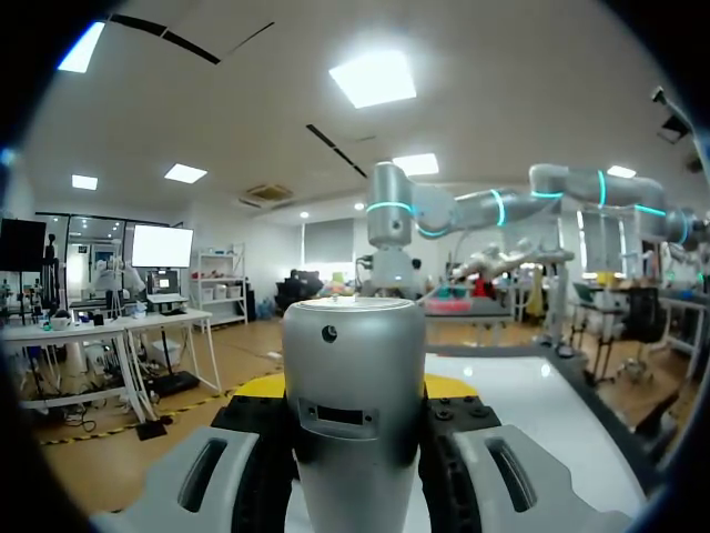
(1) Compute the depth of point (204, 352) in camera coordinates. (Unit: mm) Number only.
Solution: 2561
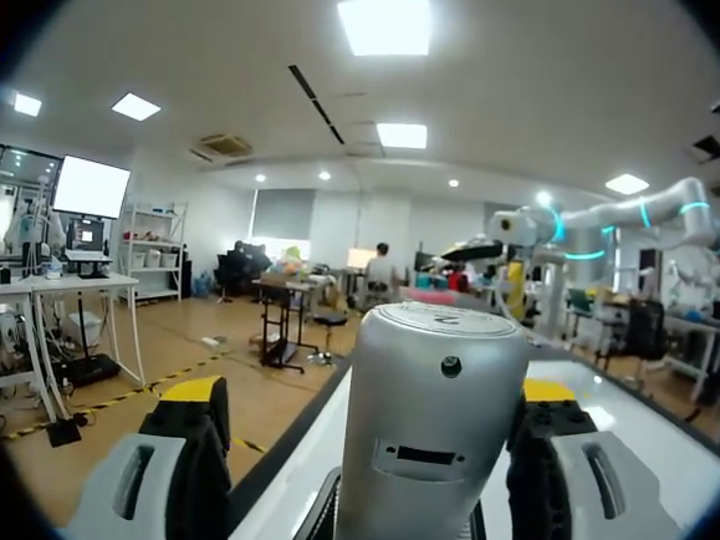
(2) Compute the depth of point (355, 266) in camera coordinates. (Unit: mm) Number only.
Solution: 4941
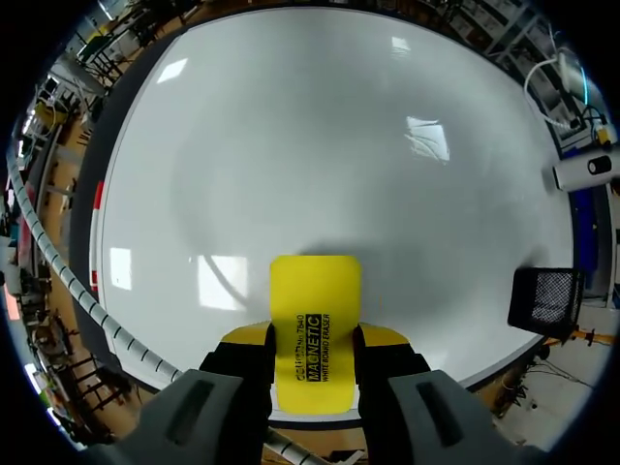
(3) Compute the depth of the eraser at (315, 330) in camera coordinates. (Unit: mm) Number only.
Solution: 93
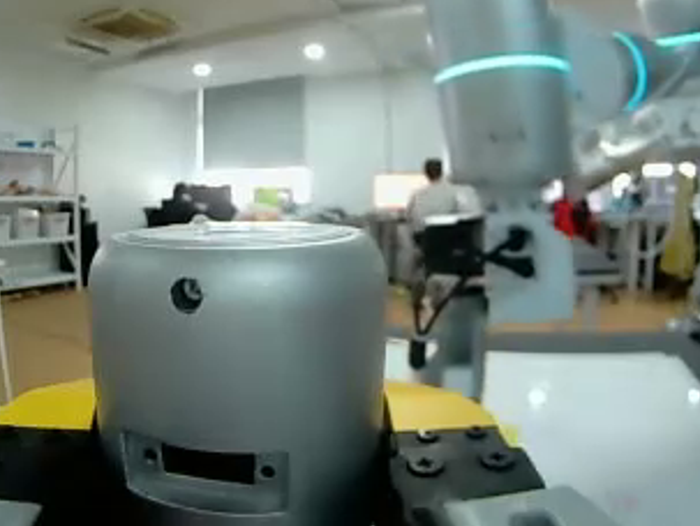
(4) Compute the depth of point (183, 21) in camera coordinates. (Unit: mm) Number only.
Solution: 3871
